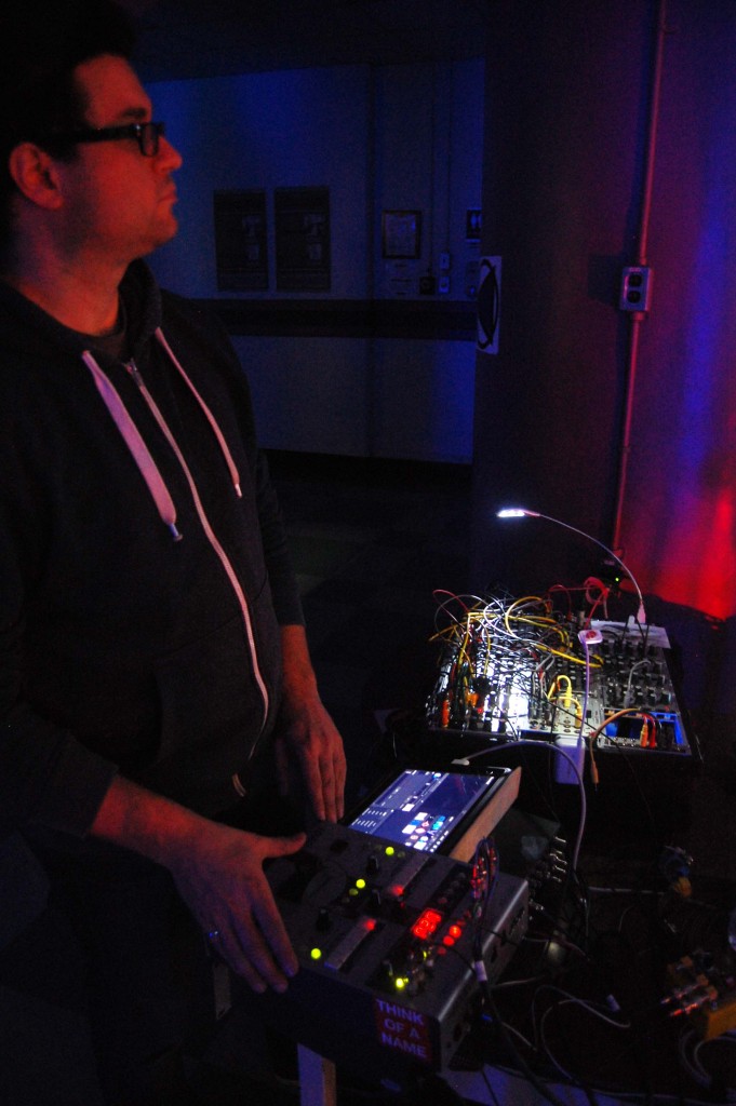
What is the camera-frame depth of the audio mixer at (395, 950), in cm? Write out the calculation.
Opposite edges: (270, 888), (528, 888)
Real size parallel to the image plane ≈ 28.7 cm
Size in pixels = 528 − 270 = 258 px
Focal length ≈ 770 px
Depth = focal length × real size ÷ size in pixels = 770 × 28.7 ÷ 258 = 85.7 cm
